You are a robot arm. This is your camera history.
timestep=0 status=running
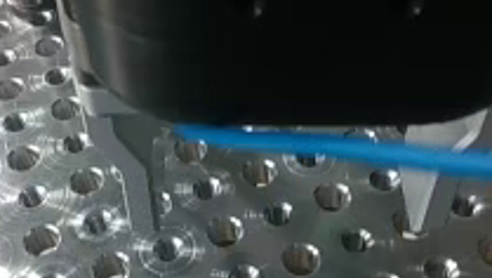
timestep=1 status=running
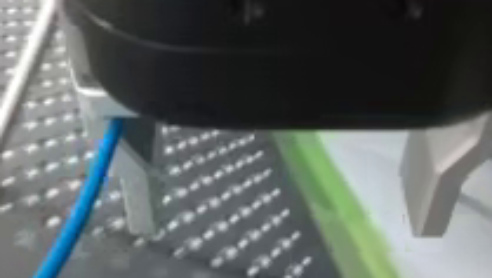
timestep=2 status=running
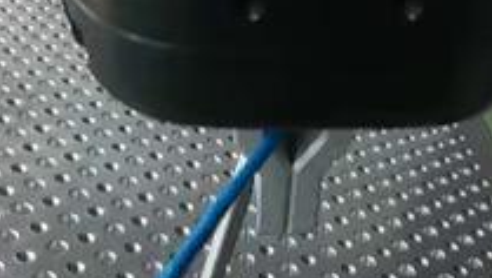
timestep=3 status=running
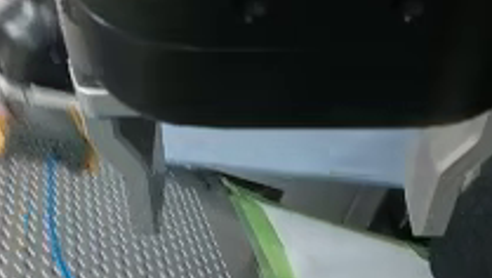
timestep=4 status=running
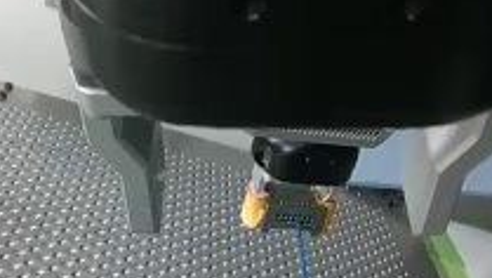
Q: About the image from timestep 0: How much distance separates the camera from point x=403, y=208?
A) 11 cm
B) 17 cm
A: B) 17 cm
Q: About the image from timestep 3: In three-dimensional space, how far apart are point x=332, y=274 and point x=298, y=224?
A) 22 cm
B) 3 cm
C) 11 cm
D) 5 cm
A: C) 11 cm
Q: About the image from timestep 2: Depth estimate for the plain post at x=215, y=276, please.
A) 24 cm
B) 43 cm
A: A) 24 cm
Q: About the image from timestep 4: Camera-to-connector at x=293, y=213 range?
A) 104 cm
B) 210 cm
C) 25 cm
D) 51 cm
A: D) 51 cm
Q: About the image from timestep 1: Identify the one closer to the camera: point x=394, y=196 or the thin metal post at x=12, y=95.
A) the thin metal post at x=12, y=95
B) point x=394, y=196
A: A) the thin metal post at x=12, y=95
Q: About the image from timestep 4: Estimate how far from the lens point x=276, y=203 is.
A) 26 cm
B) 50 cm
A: B) 50 cm
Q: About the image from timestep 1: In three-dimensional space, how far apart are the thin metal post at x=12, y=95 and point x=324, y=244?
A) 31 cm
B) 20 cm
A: B) 20 cm
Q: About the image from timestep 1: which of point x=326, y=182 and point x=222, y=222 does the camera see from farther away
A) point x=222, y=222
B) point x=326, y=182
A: B) point x=326, y=182
